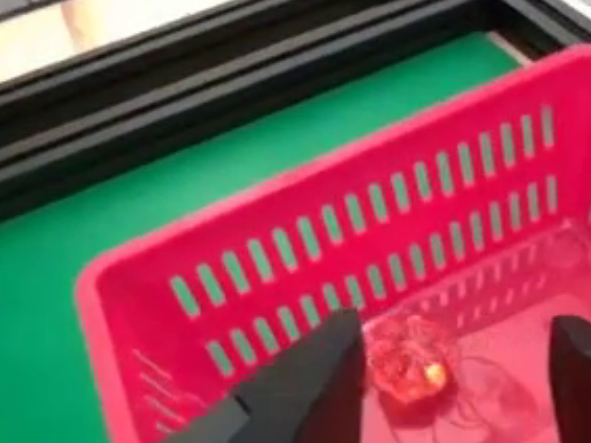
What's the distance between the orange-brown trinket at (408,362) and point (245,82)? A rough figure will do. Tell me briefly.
Around 143 mm, point to point.

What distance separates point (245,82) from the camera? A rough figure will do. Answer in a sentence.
I'd estimate 282 mm.

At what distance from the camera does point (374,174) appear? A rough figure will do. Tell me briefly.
Around 181 mm.

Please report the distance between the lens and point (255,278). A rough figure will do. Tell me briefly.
182 mm.

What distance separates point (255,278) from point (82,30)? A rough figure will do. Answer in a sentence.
The distance is about 246 mm.

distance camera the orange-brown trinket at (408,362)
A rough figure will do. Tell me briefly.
Roughly 190 mm from the viewpoint.

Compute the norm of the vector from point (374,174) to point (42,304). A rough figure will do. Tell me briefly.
roughly 132 mm

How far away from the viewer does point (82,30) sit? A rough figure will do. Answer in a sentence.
It's roughly 375 mm from the lens.

